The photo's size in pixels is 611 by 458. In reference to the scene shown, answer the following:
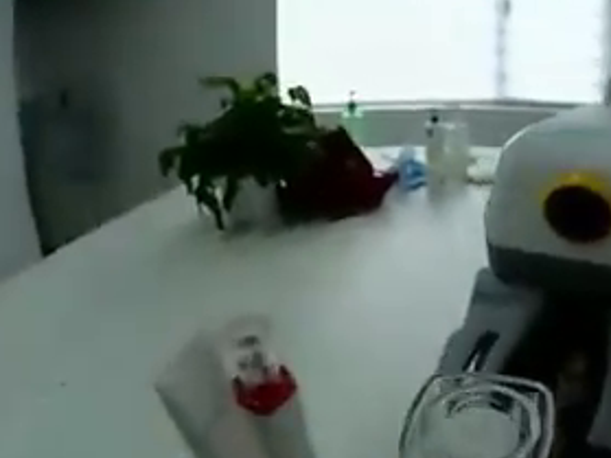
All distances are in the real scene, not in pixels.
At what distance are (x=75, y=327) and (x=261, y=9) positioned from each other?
220.4 centimetres

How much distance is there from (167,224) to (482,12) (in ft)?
6.056

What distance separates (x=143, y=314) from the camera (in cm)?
73.1

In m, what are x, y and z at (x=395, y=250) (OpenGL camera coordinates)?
(0.162, -0.039, -0.830)

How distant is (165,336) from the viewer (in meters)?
0.652

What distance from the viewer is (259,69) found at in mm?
2557

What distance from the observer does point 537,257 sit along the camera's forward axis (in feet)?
0.496

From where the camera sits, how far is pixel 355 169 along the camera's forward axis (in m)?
1.085

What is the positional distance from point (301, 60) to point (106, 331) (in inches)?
83.67

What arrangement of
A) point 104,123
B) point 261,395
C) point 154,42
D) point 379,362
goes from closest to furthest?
point 261,395
point 379,362
point 154,42
point 104,123

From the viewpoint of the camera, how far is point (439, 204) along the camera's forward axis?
108.4 cm

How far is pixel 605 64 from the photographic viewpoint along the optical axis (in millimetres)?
1927

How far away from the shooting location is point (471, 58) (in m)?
2.192

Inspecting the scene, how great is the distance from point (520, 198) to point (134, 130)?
3128 millimetres

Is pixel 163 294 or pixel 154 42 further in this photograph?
pixel 154 42

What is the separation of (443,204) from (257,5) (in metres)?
1.941

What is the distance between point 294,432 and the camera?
294mm

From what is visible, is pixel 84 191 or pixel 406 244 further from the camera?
pixel 84 191

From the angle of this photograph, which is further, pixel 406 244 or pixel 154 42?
pixel 154 42

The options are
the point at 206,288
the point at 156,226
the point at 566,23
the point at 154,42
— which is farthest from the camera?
the point at 154,42

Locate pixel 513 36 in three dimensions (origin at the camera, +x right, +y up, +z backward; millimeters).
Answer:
(980, 1024, -2070)

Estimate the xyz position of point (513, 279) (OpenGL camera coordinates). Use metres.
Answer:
(0.081, -0.019, -0.168)

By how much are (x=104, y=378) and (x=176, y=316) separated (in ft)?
0.555
